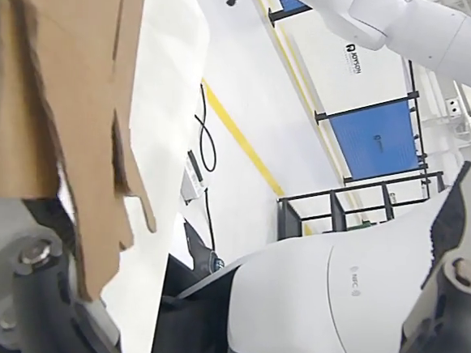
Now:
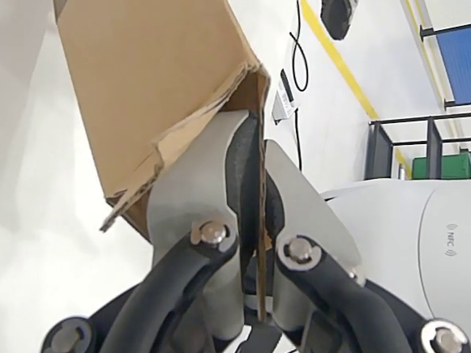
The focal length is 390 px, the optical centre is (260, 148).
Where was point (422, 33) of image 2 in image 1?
[317, 117]
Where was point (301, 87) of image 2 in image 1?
[209, 167]
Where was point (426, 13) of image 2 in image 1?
[319, 100]
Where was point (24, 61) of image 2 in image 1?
out of view
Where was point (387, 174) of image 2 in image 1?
hidden
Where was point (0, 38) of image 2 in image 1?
out of view
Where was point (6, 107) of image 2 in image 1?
out of view
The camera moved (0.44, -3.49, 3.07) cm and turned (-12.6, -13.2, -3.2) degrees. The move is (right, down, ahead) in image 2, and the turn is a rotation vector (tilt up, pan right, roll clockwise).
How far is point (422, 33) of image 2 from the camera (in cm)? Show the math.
Same point in image 1: (317, 117)
Lens distortion: small
Without the rotation = (317, 117) rotated by (12.6, 13.2, 3.2) degrees = (423, 29)
Disparity in y = 29 - 33 = -4 px, too small to triangulate
Depth by eye ~ 371.2 cm
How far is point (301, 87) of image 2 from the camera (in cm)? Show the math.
Same point in image 1: (209, 167)
Lens distortion: small
Without the rotation = (209, 167) rotated by (12.6, 13.2, 3.2) degrees = (301, 80)
Disparity in y = 80 - 87 = -7 px, too small to triangulate
Depth by eye ~ 183.3 cm
